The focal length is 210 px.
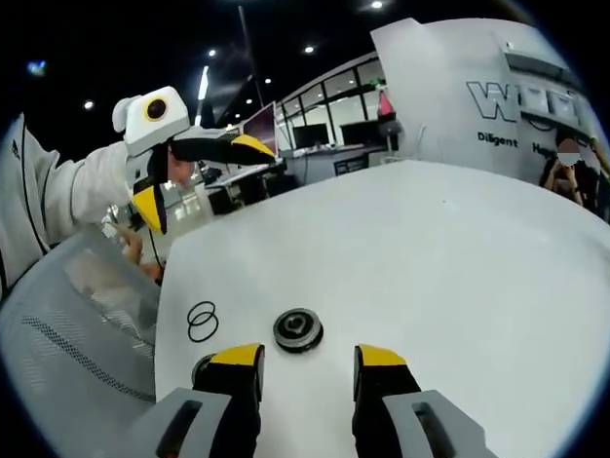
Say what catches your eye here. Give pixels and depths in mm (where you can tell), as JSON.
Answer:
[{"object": "wheel", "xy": [297, 330], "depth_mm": 154}, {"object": "grey mesh chair", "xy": [69, 319]}]

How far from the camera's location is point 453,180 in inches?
21.11

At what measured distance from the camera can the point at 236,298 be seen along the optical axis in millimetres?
239

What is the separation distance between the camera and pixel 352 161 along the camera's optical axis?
2.163 meters

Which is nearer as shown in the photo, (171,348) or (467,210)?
(171,348)

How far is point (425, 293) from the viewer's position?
180 mm

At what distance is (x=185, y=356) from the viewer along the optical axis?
0.160 meters

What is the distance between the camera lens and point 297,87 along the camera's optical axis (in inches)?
148.61

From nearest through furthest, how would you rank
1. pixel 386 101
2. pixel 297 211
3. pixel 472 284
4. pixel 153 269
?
1. pixel 472 284
2. pixel 297 211
3. pixel 153 269
4. pixel 386 101

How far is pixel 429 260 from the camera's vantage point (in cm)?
22.7

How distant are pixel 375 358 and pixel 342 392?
67 millimetres

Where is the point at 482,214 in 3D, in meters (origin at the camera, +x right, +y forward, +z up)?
(0.356, 0.300, 0.037)

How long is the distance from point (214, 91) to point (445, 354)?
1.171 meters

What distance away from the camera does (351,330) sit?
0.164 m

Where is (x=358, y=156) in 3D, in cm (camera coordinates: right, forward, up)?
(58.8, 215.7, 81.9)

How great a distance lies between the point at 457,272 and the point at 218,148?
0.992ft

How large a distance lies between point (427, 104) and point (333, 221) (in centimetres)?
209.5

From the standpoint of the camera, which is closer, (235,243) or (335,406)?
(335,406)
